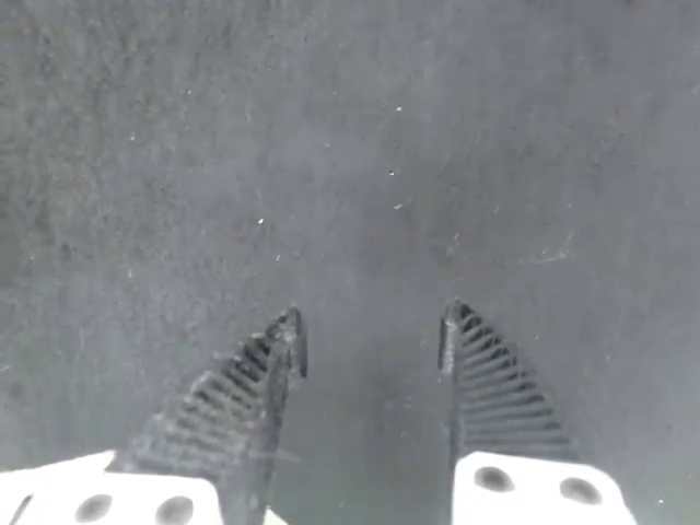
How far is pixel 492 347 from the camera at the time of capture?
4.35 inches

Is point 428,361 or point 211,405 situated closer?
point 211,405

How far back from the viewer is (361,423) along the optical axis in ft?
0.628

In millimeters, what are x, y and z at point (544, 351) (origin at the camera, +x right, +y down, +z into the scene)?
(75, 36, 199)

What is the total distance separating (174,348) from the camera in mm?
176

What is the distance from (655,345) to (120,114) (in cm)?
22.1

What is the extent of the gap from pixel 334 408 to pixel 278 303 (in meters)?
0.047

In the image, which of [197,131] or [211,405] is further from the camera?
[197,131]

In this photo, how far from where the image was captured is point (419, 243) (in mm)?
182

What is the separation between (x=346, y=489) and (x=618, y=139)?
0.170 meters

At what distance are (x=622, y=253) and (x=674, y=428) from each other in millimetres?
85

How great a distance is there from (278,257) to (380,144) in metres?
0.054

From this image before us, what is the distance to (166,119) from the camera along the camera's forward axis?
0.532 feet

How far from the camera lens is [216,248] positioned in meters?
0.172

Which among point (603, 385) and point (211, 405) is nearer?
point (211, 405)

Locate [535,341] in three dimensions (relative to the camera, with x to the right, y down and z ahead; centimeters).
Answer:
(7.1, 3.1, 19.7)

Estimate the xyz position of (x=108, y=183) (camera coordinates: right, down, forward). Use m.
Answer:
(-0.082, -0.026, 0.163)

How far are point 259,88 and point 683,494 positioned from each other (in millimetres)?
250

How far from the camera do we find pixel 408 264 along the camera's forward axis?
0.183 m

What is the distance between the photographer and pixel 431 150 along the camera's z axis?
0.176 m

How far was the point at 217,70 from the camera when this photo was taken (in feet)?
0.531
